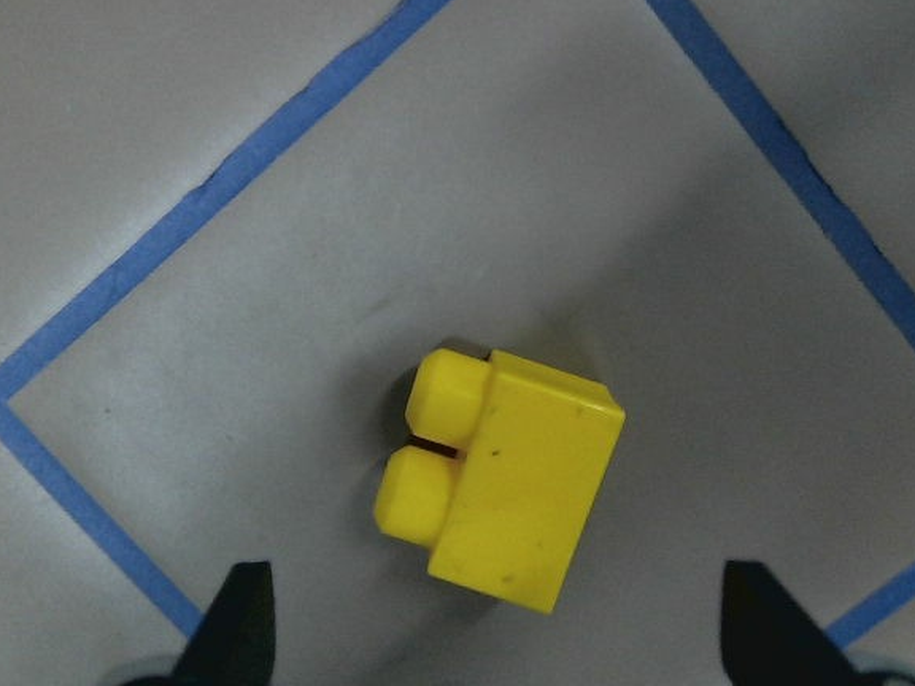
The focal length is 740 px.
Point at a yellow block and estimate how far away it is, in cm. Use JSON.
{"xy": [499, 510], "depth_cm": 20.3}
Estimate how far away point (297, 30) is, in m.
0.215
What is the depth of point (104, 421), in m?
0.234
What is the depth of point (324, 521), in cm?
23.8
